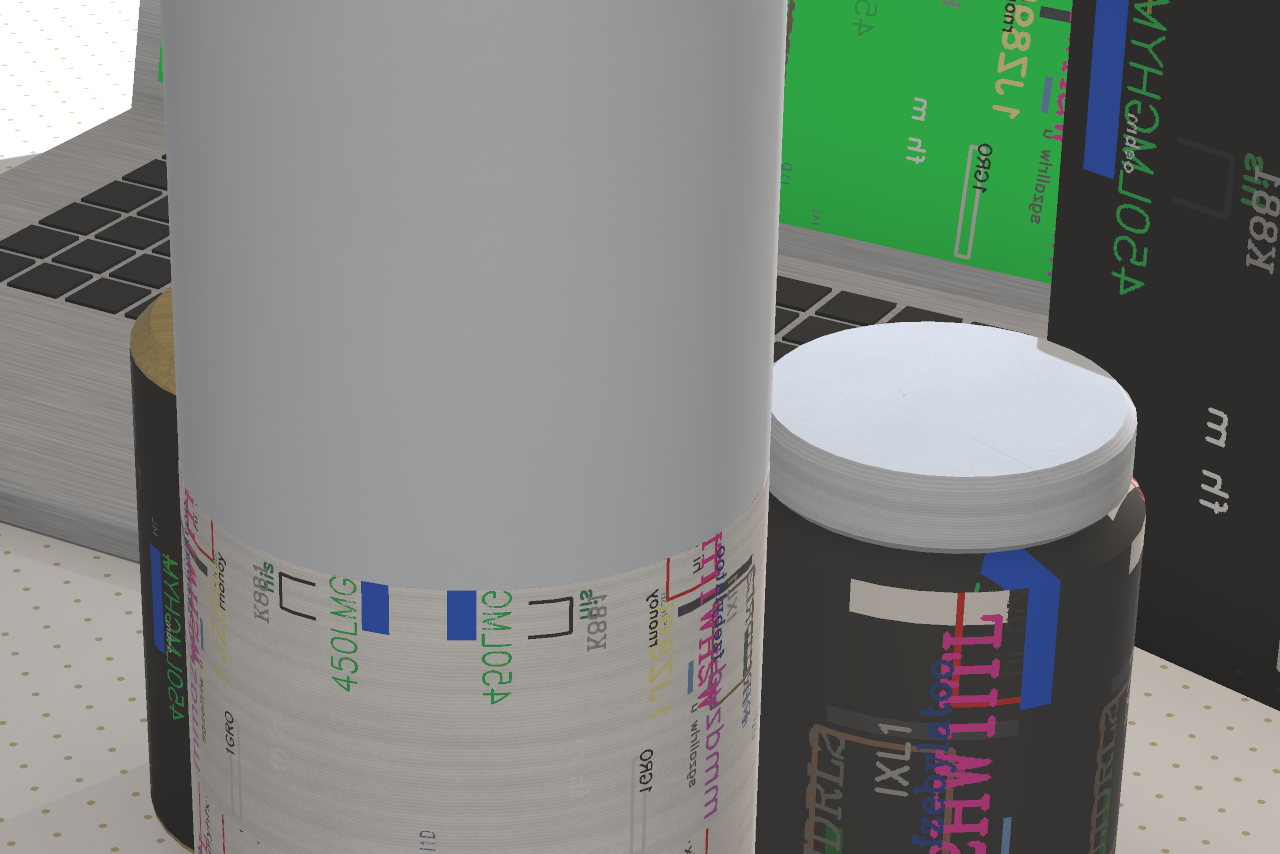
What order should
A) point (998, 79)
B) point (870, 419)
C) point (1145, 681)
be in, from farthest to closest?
point (998, 79) → point (1145, 681) → point (870, 419)

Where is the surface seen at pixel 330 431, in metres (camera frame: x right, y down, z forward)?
(-0.042, 0.001, 0.488)

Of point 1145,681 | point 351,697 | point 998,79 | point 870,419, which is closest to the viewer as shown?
point 351,697

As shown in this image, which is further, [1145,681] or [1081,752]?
[1145,681]

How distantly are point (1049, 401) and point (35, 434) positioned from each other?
30.8 centimetres

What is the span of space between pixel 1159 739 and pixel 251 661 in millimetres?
303

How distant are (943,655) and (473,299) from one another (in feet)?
0.583

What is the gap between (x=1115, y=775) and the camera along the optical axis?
663 mm

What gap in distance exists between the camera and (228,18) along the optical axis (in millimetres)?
472

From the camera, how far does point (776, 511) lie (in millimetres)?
638

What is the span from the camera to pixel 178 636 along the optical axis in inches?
27.13

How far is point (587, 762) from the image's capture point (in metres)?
0.511

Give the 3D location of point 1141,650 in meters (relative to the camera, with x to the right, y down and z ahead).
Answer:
(0.112, 0.050, 0.799)

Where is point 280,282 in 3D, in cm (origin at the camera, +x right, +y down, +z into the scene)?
(-4.9, -2.0, 48.2)

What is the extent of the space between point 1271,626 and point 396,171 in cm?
35.3

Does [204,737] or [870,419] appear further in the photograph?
[870,419]

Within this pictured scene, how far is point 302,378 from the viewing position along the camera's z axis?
1.597 ft

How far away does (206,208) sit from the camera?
48.9 cm

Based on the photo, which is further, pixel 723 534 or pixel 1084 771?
pixel 1084 771

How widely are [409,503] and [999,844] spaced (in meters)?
0.194

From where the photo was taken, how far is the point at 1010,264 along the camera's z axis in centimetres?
93.6

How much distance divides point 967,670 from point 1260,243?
156 mm

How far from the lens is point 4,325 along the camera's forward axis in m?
0.916
